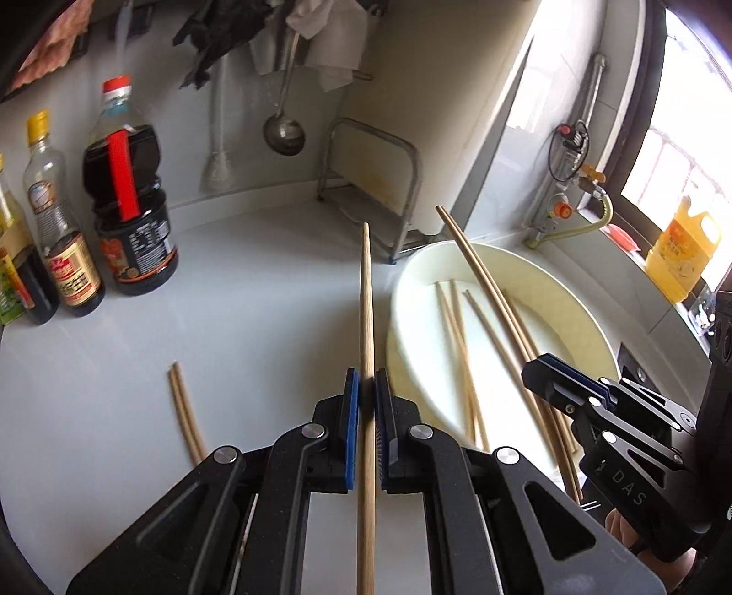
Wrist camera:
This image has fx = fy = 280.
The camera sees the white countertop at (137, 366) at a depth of 0.208m.
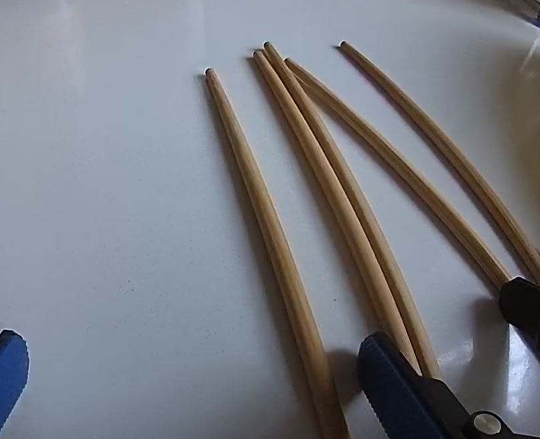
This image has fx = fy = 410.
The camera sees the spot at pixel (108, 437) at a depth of 0.096m.
